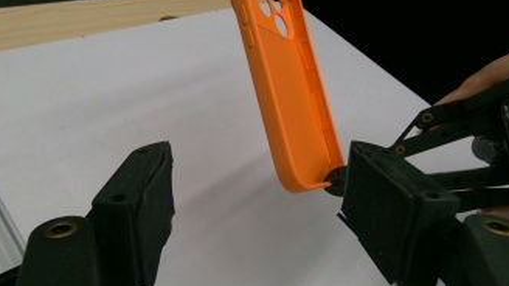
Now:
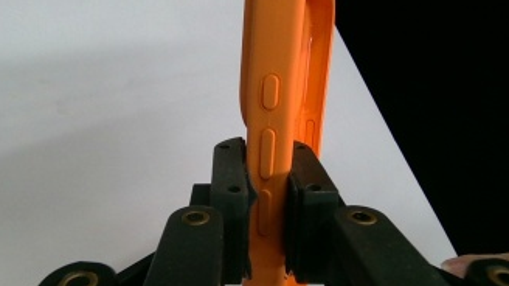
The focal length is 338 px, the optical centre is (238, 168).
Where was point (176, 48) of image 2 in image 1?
[206, 82]
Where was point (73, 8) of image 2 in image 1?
[133, 76]
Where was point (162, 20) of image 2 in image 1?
[192, 68]
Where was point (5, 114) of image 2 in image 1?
[108, 142]
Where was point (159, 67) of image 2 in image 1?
[197, 96]
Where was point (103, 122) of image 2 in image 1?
[168, 136]
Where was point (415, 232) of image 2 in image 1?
hidden
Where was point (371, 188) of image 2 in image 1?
hidden
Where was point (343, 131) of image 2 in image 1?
[368, 108]
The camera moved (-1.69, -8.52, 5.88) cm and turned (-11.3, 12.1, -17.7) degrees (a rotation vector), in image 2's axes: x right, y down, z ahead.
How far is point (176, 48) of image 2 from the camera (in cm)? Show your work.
Same point in image 1: (206, 82)
Lens distortion: small
With the camera's turn undone = (206, 82) rotated by (11.3, -12.1, 17.7) degrees = (170, -16)
Parallax in y = -16 − 48 = -64 px
Pixels from centre = -16 − 168 = -184 px
Depth = (focal length × move down − pixels from centre × move ahead) / parallax = (338 × (-8.52) − (-184) × 5.88) / (-64) = (-2879.76 − (-1081.92)) / (-64) = -1797.84 / (-64) = 28.1 cm
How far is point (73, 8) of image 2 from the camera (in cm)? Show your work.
Same point in image 1: (133, 76)
Lens distortion: small
With the camera's turn undone = (133, 76) rotated by (11.3, -12.1, 17.7) degrees = (87, -58)
Parallax in y = -58 − 8 = -66 px
Pixels from centre = -58 − 168 = -226 px
Depth = (focal length × move down − pixels from centre × move ahead) / parallax = (338 × (-8.52) − (-226) × 5.88) / (-66) = (-2879.76 − (-1328.88)) / (-66) = -1550.88 / (-66) = 23.5 cm
